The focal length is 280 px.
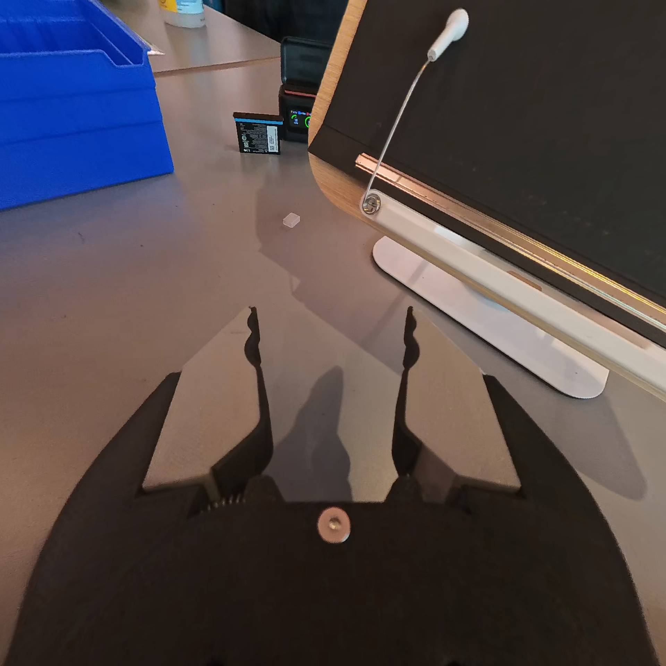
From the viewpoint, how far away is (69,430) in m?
0.165

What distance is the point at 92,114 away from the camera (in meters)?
0.234

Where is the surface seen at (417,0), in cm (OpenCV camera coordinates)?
(4.4, -17.2, 14.5)

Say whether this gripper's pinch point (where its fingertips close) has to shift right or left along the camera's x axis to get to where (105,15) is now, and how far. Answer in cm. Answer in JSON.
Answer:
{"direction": "left", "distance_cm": 21.7}

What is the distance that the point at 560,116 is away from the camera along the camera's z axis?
131 millimetres

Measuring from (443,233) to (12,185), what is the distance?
0.351 meters

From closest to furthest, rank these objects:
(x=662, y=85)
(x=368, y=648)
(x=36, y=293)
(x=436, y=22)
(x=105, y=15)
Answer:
(x=368, y=648) < (x=662, y=85) < (x=436, y=22) < (x=36, y=293) < (x=105, y=15)

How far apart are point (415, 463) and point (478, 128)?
0.168 metres

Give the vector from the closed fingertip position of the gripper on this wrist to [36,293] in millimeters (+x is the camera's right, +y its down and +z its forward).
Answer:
(-224, -15, 58)

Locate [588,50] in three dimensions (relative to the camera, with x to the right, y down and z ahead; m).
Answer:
(0.111, -0.123, 0.122)

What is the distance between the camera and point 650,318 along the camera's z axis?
0.131 m

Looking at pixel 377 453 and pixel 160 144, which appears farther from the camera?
pixel 160 144

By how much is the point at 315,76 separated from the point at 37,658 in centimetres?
50.3

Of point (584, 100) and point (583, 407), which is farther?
point (583, 407)

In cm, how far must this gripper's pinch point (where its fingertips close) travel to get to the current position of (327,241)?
15.1

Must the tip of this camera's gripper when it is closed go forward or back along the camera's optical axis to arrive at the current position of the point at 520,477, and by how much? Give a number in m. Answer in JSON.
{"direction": "back", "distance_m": 0.091}

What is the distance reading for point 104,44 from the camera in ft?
1.009

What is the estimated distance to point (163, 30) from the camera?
1.821 feet

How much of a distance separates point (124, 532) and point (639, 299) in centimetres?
20.9

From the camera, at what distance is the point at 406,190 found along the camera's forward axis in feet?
0.544

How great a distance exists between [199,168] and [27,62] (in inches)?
5.57

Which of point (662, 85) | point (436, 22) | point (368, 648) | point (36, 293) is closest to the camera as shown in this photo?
point (368, 648)

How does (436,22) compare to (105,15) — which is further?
(105,15)

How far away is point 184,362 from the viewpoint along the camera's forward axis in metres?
0.196

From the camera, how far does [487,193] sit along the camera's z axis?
0.150 metres

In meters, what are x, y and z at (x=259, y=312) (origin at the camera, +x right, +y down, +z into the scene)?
(-0.060, -0.017, 0.227)

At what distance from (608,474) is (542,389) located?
0.209 ft
